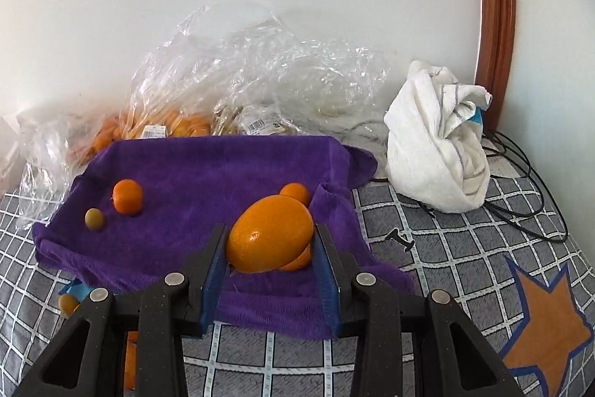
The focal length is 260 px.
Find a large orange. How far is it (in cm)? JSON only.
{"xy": [270, 233], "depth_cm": 10.2}
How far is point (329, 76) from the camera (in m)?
0.350
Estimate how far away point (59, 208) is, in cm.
24.1
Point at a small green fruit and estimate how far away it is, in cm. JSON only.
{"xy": [95, 217], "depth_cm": 24.7}
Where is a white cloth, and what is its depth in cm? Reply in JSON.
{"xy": [436, 148], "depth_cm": 21.6}
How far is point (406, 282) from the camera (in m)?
0.146
